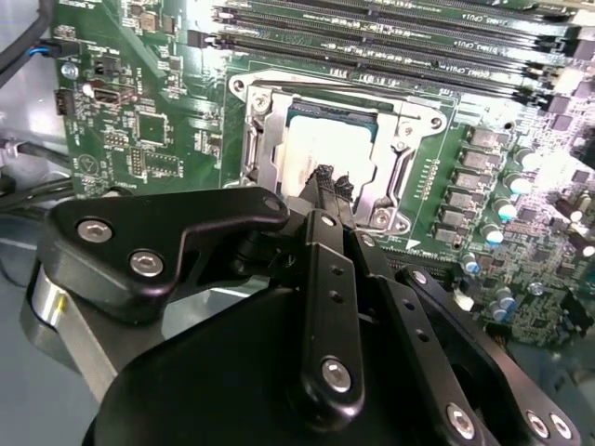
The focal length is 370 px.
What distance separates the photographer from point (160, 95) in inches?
7.24

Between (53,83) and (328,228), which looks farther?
(53,83)

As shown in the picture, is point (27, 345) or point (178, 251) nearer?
point (178, 251)

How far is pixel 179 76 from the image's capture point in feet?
0.585

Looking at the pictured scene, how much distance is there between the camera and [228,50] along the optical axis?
0.169 metres

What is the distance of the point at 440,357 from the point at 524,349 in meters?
0.183

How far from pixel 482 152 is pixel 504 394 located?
0.119 metres

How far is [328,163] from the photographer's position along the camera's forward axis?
0.179m

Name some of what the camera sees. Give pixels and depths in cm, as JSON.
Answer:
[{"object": "silver cpu cover", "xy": [268, 156], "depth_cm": 18.3}]

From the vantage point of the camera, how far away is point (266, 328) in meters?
0.076

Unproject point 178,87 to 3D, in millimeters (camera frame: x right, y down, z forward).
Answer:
(-58, -66, 181)

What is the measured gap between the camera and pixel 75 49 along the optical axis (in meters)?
0.178

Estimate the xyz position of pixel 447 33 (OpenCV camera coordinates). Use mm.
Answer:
(63, -78, 151)

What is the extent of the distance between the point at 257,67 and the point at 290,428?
0.505 feet

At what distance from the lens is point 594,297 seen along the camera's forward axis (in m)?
0.196

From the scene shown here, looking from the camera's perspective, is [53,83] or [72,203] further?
[53,83]

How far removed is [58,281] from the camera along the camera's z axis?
0.070 meters

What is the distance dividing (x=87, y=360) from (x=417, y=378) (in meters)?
0.062
